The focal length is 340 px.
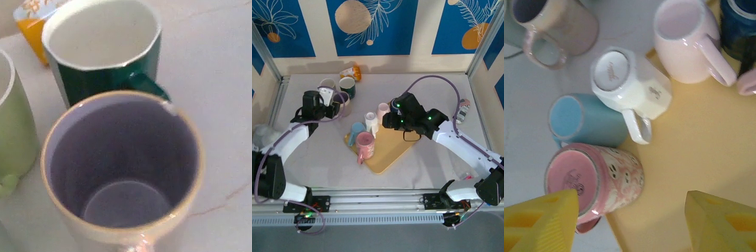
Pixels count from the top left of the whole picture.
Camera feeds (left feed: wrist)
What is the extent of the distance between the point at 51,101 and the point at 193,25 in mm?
191

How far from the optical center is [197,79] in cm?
35.9

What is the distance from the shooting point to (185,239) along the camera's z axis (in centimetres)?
26.3

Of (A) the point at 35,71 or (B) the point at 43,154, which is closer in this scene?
(B) the point at 43,154

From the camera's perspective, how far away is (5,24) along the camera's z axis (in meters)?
0.414

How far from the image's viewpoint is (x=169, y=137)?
0.677 ft

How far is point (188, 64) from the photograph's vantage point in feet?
1.220

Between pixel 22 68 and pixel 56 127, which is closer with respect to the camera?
pixel 56 127

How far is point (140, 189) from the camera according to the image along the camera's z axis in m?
0.280

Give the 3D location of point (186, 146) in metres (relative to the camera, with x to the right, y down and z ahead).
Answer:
(0.034, 0.012, 0.192)

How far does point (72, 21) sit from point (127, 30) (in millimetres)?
43

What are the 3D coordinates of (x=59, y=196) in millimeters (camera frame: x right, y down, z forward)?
(-38, 40, 186)

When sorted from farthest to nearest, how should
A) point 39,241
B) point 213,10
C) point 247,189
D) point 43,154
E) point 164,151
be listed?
point 213,10 → point 247,189 → point 39,241 → point 164,151 → point 43,154

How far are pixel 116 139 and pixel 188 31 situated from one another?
0.223m

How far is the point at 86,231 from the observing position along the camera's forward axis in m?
0.160

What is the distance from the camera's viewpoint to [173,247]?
0.846 ft

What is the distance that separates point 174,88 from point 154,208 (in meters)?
0.137
